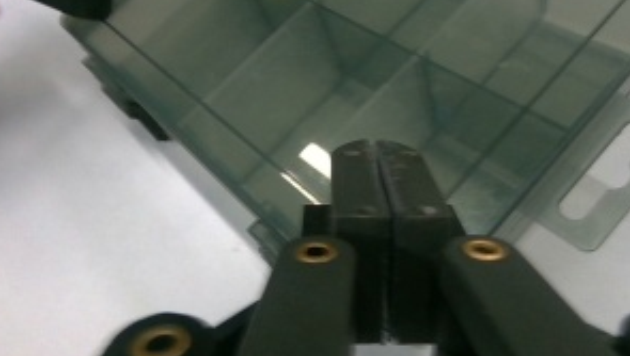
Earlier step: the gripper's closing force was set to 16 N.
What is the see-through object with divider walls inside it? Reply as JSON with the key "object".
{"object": "compartment box"}
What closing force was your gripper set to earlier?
The gripper's closing force was set to 16 N.
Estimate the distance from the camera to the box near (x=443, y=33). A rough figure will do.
The z-distance from the camera to the box near (x=443, y=33) is 138 millimeters.
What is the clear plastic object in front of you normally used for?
Storing and sorting small items
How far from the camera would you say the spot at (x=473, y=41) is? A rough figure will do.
The spot at (x=473, y=41) sits 154 millimeters from the camera.
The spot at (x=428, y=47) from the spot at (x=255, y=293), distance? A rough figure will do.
The distance from the spot at (x=428, y=47) to the spot at (x=255, y=293) is 99 millimeters.
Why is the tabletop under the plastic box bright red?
It isn't red; it's white.
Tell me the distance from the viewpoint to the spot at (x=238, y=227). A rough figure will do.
The spot at (x=238, y=227) sits 179 millimeters from the camera.
